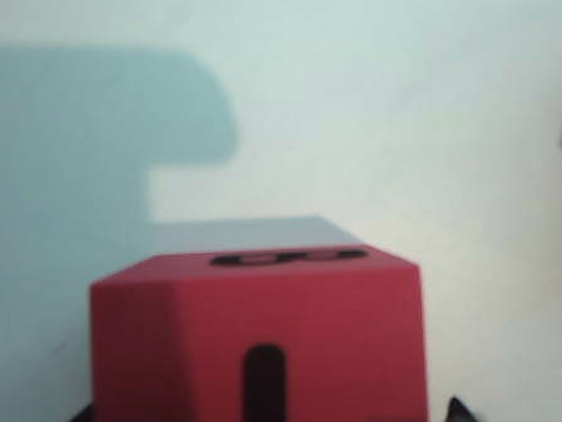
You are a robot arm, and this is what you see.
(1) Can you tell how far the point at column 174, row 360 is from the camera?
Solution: approximately 85 millimetres
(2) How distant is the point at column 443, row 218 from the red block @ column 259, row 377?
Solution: approximately 72 millimetres
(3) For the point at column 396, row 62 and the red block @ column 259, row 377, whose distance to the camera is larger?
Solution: the point at column 396, row 62
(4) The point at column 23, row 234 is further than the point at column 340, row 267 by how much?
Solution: approximately 44 millimetres
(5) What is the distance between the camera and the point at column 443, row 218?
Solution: approximately 137 millimetres
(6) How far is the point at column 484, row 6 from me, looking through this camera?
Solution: approximately 138 millimetres
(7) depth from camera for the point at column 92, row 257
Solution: approximately 137 millimetres
